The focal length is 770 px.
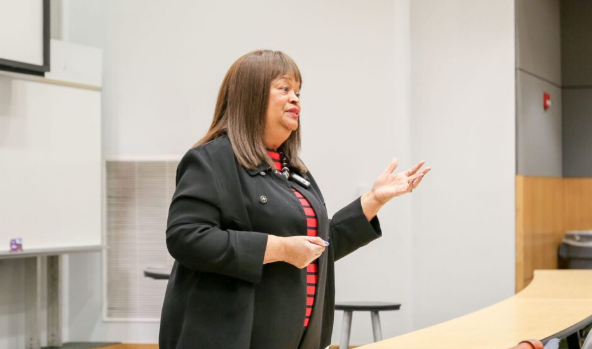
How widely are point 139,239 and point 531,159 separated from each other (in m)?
3.14

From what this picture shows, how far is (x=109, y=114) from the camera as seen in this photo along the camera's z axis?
243 inches

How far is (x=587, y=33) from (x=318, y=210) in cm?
573

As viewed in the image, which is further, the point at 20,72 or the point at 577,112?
the point at 577,112

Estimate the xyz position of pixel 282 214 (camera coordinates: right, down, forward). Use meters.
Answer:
(-0.04, 0.10, 1.96)

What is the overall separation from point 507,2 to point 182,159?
4.39m

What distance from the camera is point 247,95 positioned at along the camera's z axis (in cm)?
204

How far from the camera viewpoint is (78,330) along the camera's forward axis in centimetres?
602

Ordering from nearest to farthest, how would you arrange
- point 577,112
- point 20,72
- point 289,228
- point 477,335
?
point 289,228
point 477,335
point 20,72
point 577,112

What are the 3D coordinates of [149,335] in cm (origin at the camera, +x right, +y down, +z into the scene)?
(-113, 124, 596)

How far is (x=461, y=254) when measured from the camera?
5760mm

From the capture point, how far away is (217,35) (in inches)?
238

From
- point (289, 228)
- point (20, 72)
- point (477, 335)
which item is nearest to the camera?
point (289, 228)

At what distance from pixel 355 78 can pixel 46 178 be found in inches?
92.4

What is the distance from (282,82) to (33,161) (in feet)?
12.2

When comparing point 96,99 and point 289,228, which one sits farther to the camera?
point 96,99

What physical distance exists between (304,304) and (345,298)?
380cm

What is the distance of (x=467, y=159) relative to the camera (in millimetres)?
5782

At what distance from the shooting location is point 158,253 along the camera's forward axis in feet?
19.7

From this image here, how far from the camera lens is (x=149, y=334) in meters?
5.97

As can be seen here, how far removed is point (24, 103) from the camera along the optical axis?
209 inches

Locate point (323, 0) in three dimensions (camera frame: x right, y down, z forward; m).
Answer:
(0.21, -1.32, 5.88)

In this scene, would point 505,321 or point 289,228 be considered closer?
point 289,228
